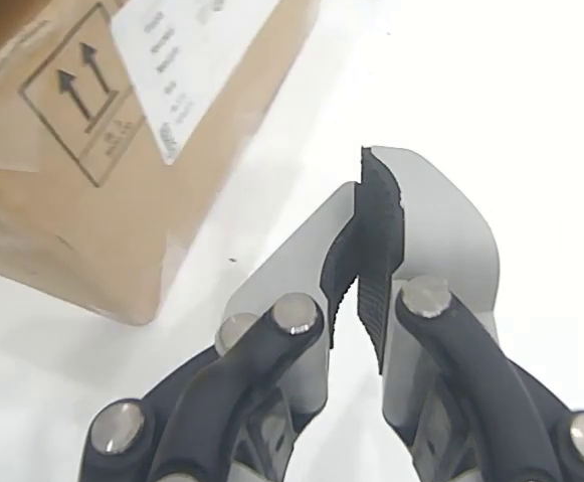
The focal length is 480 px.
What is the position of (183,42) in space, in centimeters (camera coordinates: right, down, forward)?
(-4.2, -7.4, 18.2)

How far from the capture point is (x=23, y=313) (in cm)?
26.1

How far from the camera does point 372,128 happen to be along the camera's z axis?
0.296 metres

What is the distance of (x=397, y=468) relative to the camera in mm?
228

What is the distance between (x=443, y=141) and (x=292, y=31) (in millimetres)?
115

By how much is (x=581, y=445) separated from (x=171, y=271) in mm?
216

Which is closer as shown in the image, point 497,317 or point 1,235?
point 1,235

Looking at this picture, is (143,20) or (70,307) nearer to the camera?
(143,20)

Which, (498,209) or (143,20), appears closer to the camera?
(143,20)

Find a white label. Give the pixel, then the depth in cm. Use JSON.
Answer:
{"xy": [203, 6], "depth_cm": 18.3}

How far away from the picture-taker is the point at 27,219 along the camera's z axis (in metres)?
0.146

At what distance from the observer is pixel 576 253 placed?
261mm

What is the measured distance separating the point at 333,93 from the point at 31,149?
8.12 inches

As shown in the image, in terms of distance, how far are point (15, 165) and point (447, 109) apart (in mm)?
246

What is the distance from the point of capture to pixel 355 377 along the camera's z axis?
0.243 m

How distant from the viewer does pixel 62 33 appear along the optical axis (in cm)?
12.8

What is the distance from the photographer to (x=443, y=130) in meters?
0.294

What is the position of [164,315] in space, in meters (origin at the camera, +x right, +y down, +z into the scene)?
(-0.065, 0.037, 0.259)
